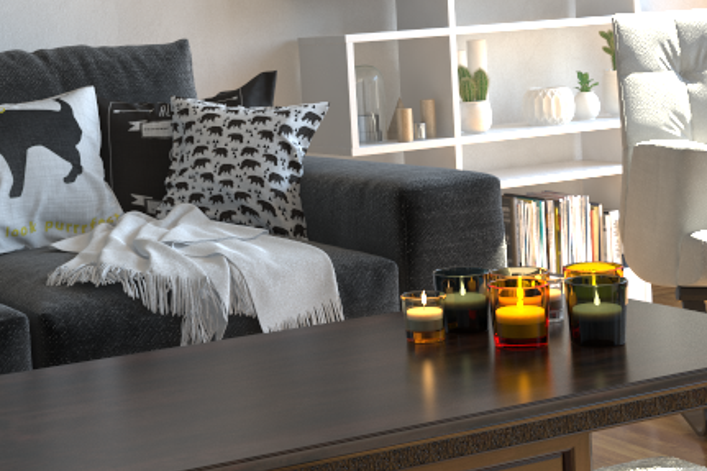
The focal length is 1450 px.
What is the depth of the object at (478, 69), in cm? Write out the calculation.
Edge pixels: (476, 38), (479, 100)
Actual size ≈ 16.5 cm
Size in the image = √((479 − 476)² + (100 − 38)²) = 62 px
Distance = focal length × actual size ÷ size in the image = 1450 × 16.5 ÷ 62 = 385.9 cm
